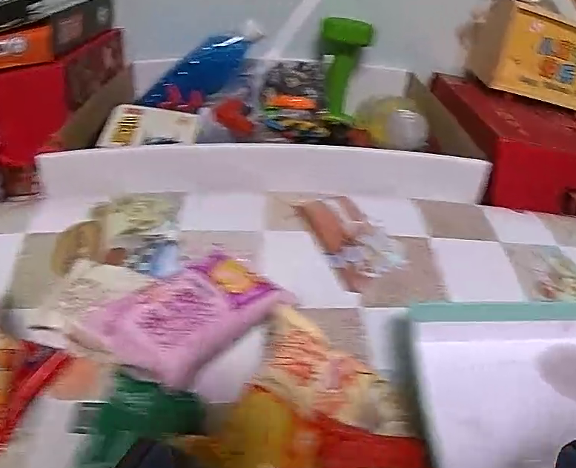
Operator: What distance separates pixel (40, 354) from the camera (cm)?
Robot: 22.1cm
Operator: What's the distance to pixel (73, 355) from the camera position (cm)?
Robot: 23.8cm
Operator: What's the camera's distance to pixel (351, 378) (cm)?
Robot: 20.5cm
